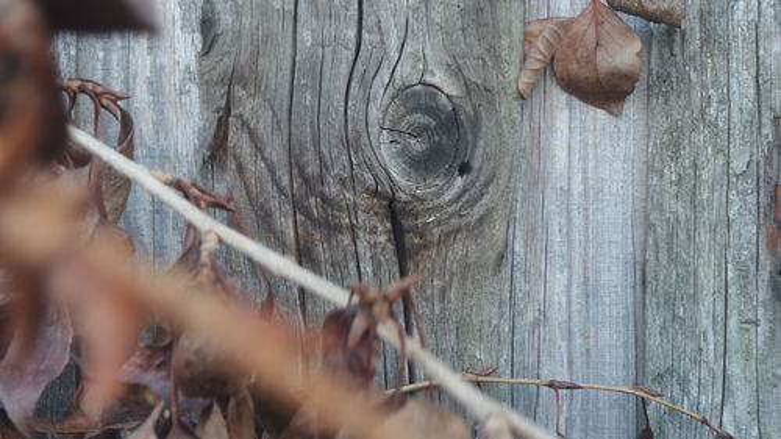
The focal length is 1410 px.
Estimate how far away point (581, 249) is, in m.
0.488
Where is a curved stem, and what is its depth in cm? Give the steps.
Position in the image: (581, 386)
Edges: (403, 386), (731, 436)
Apparent span = sqrt((731 - 403)**2 + (436 - 386)**2) = 332 px
True span ~ 11.0 cm
Distance from the camera = focal length * true span / apparent span = 1410 * 11.0 / 332 = 46.7 cm
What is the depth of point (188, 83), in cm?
48.0
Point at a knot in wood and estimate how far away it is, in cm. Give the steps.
Position in the image: (420, 138)
Edges: (419, 85), (422, 188)
Apparent span = sqrt((422 - 419)**2 + (188 - 85)**2) = 103 px
True span ~ 3.4 cm
Distance from the camera = focal length * true span / apparent span = 1410 * 3.4 / 103 = 46.5 cm
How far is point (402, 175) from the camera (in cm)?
46.0
